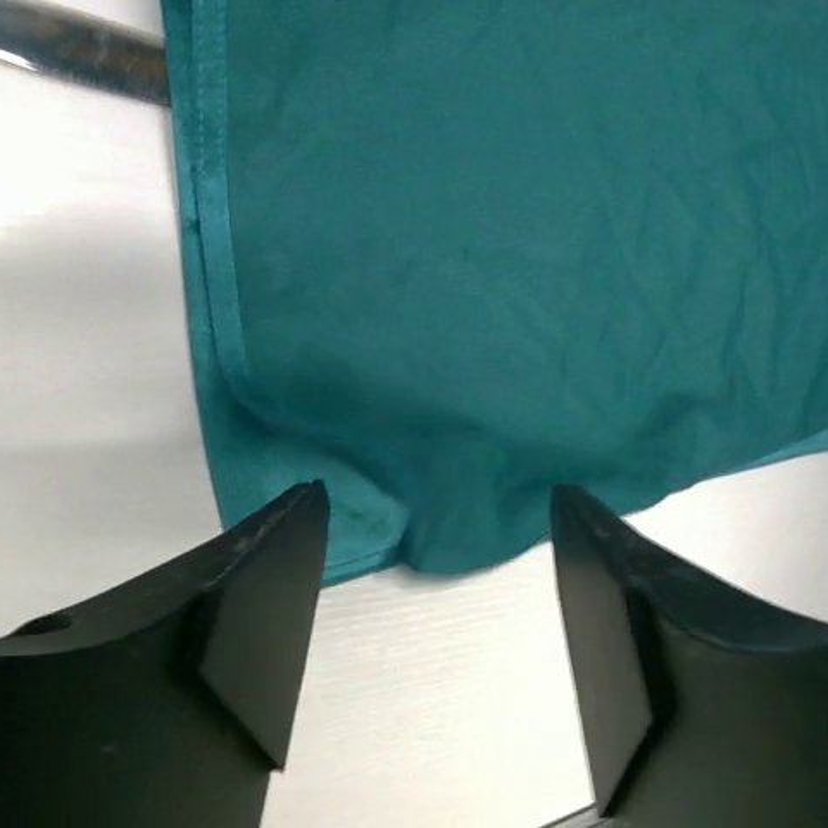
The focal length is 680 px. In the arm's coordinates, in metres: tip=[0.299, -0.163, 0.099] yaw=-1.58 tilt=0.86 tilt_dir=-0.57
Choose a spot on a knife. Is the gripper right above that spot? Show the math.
Knife: at (54, 42)
Spot straight below the gripper: (303, 428)
Error right in the image ≈ -0.061 m
Error up in the image ≈ 0.107 m
Image right, in the arm's axes = (cos(yaw), sin(yaw)) = (cos(-1.58), sin(-1.58)) = (-0.009, -1.000)
Image up, in the arm's axes = (-sin(yaw), cos(yaw)) = (1.000, -0.009)
Move = error right * image right + error up * image up = -0.061 * (-0.009, -1.000) + 0.107 * (1.000, -0.009) = (0.108, 0.060) m
Target = tip + move = (0.299, -0.163) + (0.108, 0.060) = (0.407, -0.103) m
Distance to move = sqrt(0.108^2 + 0.060^2) = 0.124 m
Lined up (within 0.02 m)? 0.124 >= 0.02, so no
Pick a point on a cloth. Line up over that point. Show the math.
Cloth: at (625, 249)
Spot straight below the gripper: (303, 428)
Error right in the image ≈ 0.138 m
Error up in the image ≈ 0.060 m
Image right, in the arm's axes = (cos(yaw), sin(yaw)) = (cos(-1.58), sin(-1.58)) = (-0.009, -1.000)
Image up, in the arm's axes = (-sin(yaw), cos(yaw)) = (1.000, -0.009)
Move = error right * image right + error up * image up = 0.138 * (-0.009, -1.000) + 0.060 * (1.000, -0.009) = (0.059, -0.139) m
Target = tip + move = (0.299, -0.163) + (0.059, -0.139) = (0.358, -0.302) m
Distance to move = sqrt(0.059^2 + (-0.139)^2) = 0.151 m
Lined up before the move (within 0.02 m)? 0.151 >= 0.02, so no
